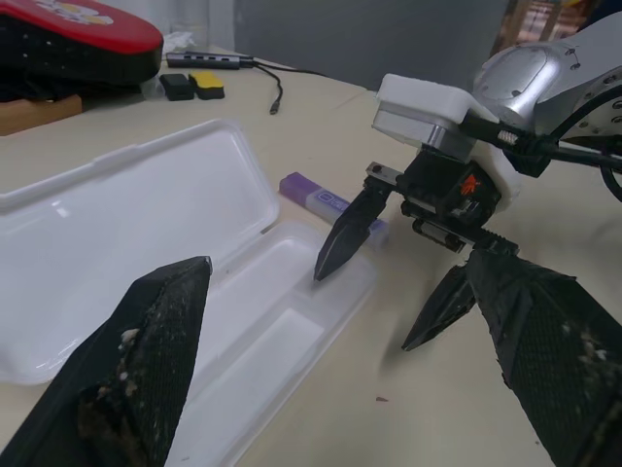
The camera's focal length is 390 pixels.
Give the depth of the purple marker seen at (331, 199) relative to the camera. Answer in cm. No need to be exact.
34 cm
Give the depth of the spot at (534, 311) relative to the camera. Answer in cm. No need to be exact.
7 cm
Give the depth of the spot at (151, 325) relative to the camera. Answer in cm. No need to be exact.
6 cm
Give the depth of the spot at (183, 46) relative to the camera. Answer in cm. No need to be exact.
70 cm
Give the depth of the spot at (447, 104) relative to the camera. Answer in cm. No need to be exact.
16 cm
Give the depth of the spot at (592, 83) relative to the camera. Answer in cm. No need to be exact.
20 cm
